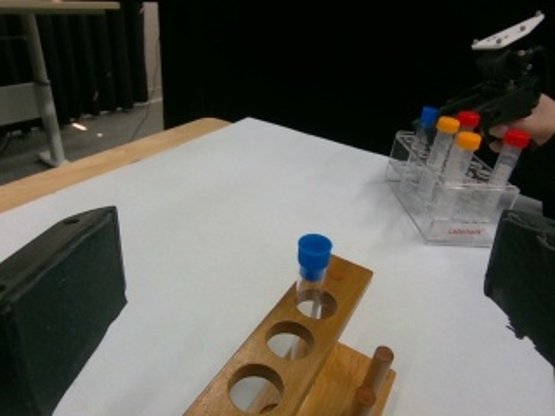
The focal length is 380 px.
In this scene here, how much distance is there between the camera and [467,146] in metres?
0.364

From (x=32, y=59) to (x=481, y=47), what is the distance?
1.703 meters

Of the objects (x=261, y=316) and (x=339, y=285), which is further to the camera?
(x=261, y=316)

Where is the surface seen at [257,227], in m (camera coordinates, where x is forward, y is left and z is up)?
(0.409, 0.022, -0.022)

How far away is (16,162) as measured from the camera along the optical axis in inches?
70.19

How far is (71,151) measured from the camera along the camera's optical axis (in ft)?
6.357

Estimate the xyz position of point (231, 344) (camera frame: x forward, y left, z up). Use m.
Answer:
(0.275, 0.034, -0.100)

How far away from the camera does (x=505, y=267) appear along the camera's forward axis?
8.4 centimetres

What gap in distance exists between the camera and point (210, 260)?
13.89 inches

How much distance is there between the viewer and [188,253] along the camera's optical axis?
0.357 metres

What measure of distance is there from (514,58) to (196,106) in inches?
52.88

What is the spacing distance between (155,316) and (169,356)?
1.58 inches

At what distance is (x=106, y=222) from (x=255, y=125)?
2.095ft

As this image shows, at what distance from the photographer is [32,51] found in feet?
4.916

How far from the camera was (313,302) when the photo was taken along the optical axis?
0.636 feet

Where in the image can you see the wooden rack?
(290, 352)

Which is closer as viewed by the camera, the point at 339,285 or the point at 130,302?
the point at 339,285

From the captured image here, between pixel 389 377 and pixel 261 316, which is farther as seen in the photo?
pixel 261 316
